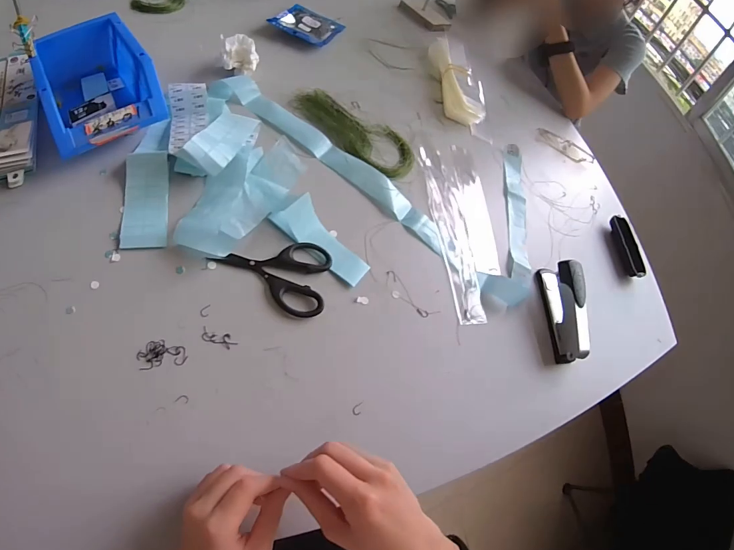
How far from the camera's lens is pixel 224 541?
0.208 metres

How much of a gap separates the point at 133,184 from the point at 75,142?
7.9cm

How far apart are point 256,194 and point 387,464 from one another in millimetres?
283

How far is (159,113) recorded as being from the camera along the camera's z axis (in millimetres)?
365

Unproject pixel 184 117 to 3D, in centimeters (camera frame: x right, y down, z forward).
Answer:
(-19.8, -18.3, 40.3)

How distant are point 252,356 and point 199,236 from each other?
118mm

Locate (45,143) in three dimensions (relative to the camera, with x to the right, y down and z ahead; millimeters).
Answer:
(-348, -157, 332)

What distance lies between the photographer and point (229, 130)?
0.407 metres

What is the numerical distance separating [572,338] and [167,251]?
459mm

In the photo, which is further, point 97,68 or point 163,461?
point 97,68

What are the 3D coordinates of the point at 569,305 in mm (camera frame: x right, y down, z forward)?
(255, 35, 461)

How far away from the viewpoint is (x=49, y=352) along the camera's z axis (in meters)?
0.260

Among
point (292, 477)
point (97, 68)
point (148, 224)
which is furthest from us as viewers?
point (97, 68)

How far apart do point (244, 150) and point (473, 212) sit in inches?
11.47

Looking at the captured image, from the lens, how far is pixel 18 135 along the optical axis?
11.56 inches

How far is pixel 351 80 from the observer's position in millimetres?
550

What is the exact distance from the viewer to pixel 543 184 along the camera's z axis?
620 millimetres

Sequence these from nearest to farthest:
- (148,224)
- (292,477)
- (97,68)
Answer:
(292,477), (148,224), (97,68)

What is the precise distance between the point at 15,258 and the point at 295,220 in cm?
28.4

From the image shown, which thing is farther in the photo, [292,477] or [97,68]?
[97,68]

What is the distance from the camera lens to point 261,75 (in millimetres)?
509

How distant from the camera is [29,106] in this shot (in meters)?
0.323

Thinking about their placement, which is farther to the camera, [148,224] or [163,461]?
[148,224]
